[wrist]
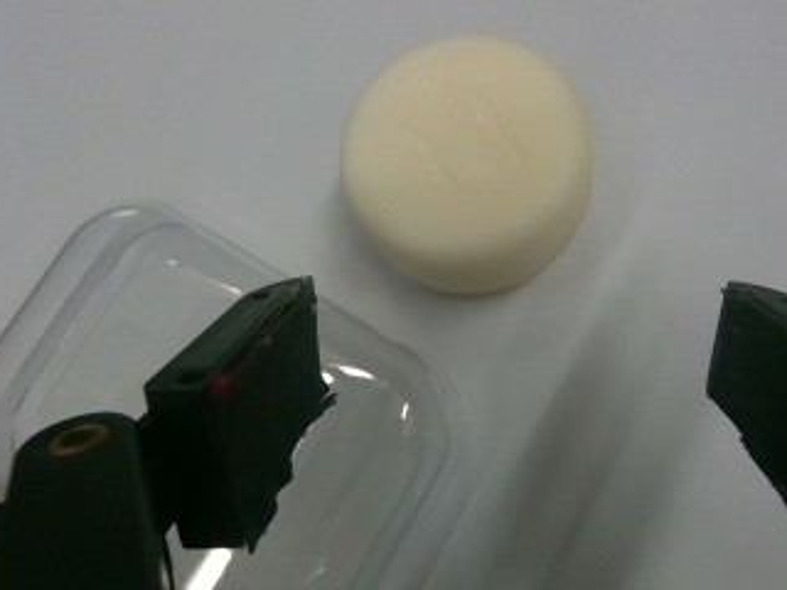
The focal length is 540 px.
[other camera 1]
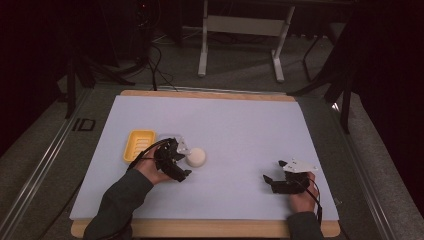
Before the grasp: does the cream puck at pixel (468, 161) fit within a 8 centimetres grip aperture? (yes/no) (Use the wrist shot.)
Yes
